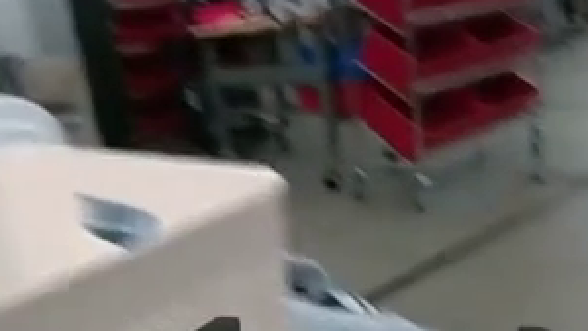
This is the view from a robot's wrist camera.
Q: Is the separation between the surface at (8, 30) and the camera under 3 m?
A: No
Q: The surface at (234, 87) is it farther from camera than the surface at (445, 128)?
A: Yes
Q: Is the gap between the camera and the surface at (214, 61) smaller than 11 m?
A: Yes
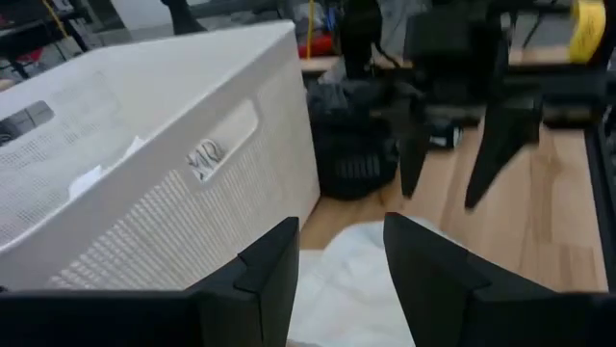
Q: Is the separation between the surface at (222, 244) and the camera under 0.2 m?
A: No
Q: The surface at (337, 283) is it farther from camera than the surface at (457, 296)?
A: Yes
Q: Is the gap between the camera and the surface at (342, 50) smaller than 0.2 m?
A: No
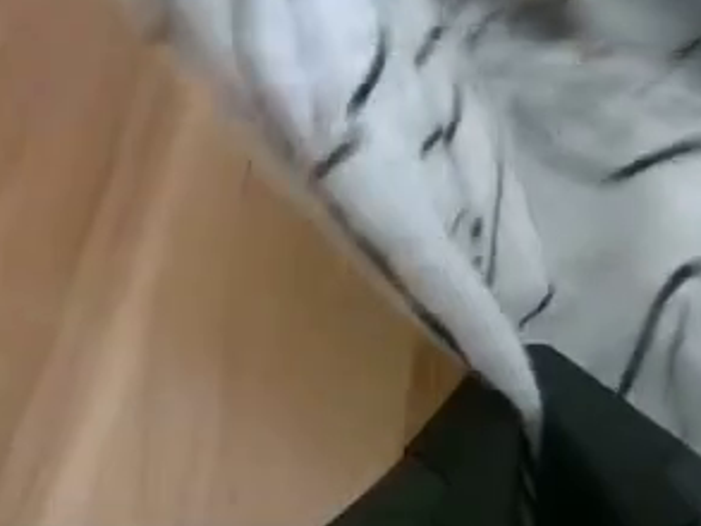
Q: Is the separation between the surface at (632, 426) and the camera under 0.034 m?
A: No
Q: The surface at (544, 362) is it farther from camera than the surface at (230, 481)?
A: No
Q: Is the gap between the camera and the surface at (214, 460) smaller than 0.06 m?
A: No
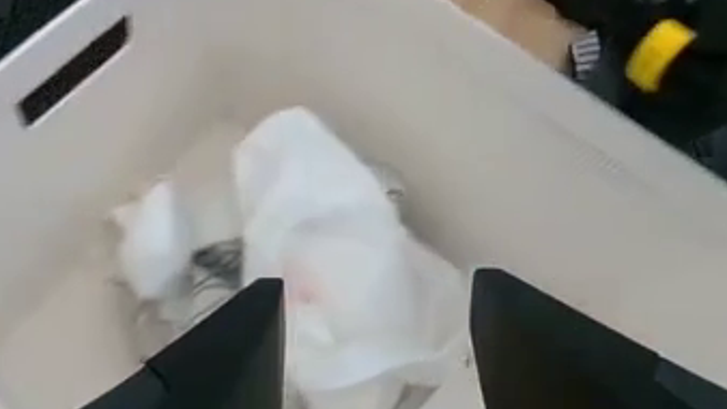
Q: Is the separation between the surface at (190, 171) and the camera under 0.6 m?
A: Yes
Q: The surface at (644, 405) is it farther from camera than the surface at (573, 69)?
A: No
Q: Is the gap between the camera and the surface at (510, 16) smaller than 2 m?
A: Yes
